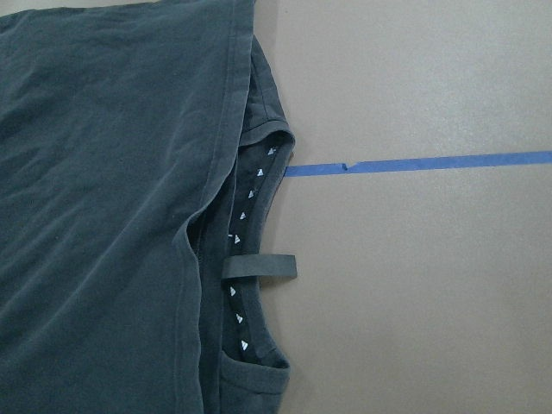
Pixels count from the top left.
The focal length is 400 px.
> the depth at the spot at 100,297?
11.7 in
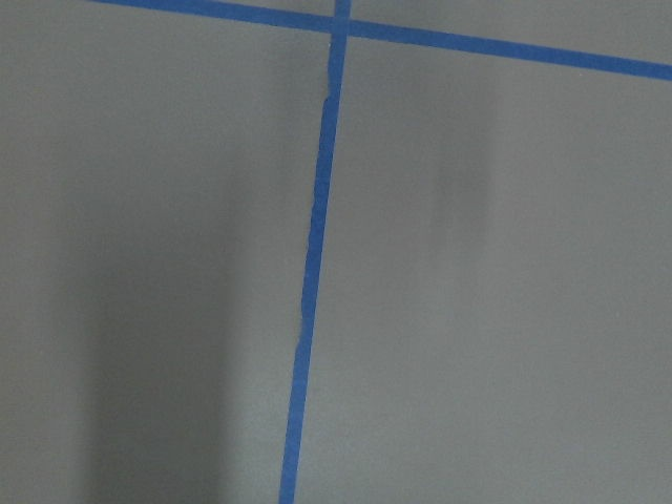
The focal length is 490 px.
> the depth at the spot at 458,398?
12.7 in
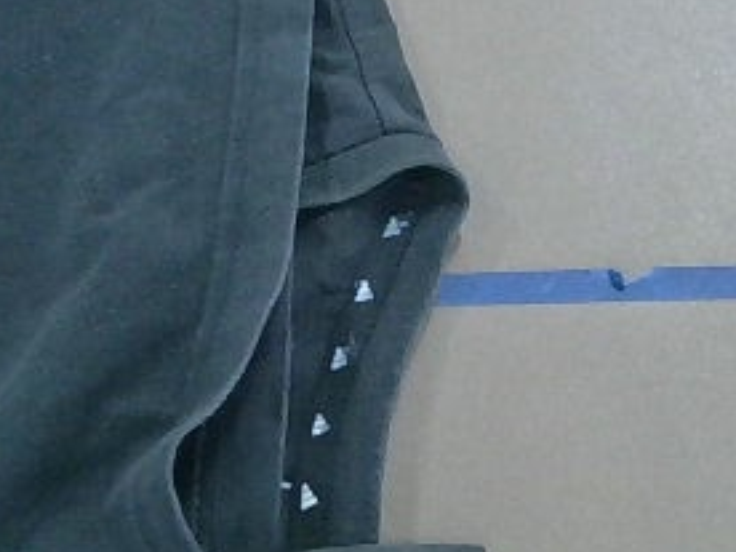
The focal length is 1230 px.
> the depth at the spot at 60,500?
12.1 in
